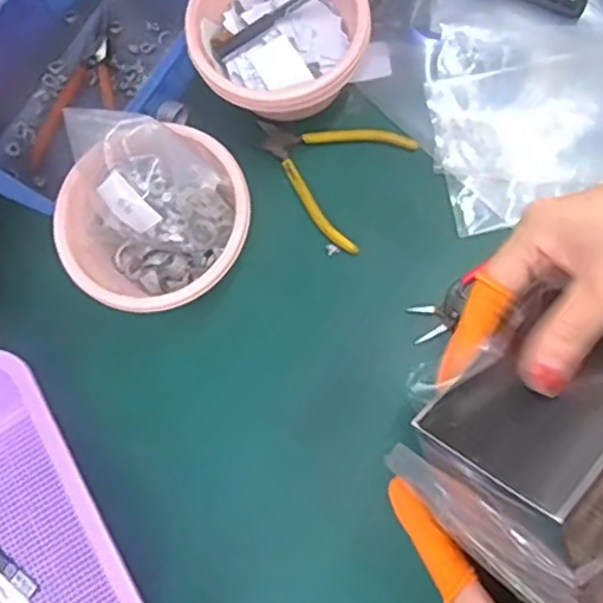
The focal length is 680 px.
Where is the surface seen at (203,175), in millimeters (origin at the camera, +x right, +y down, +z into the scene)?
(-74, -96, 515)

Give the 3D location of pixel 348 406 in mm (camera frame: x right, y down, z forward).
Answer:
(43, 93, 634)

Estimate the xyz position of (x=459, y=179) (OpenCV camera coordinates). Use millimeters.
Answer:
(143, -111, 605)

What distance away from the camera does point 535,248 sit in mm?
296

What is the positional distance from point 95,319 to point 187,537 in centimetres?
19.5

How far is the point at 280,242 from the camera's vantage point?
2.082 feet

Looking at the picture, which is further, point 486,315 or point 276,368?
point 276,368

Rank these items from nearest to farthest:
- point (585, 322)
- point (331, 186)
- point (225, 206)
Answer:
point (585, 322) → point (225, 206) → point (331, 186)

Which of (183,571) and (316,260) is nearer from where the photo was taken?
(183,571)

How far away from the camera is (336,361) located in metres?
0.639

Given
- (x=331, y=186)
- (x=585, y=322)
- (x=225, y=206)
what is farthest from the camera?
(x=331, y=186)

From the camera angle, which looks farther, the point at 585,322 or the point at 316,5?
the point at 316,5

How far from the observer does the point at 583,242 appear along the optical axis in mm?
282

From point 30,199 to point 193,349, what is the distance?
0.623ft

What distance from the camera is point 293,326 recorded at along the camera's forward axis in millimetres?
642

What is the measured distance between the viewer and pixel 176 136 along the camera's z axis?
51.8cm

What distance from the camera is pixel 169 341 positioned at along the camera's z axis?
62.6 cm

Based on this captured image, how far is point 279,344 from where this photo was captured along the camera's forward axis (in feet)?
2.104

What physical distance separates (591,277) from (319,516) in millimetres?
397

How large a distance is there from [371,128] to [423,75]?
7.1 centimetres

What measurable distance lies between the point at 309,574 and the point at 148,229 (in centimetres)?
31.2

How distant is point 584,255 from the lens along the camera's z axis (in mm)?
286

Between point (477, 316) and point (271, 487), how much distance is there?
35.7 centimetres
